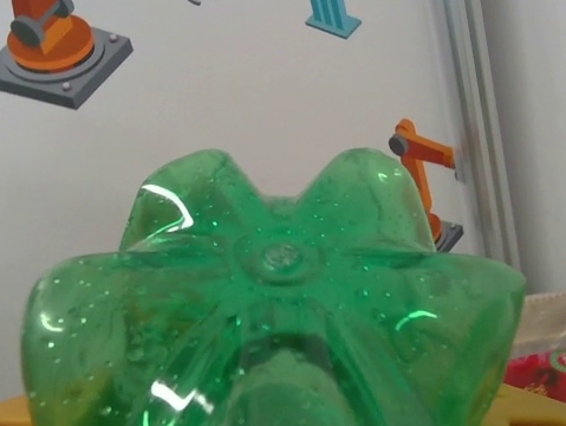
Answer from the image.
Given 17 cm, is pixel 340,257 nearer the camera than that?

yes

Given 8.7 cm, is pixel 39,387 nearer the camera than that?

yes

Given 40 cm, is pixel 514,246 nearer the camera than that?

no

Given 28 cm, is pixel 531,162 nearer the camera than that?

no

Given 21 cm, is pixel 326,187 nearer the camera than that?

yes

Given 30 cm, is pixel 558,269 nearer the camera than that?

no

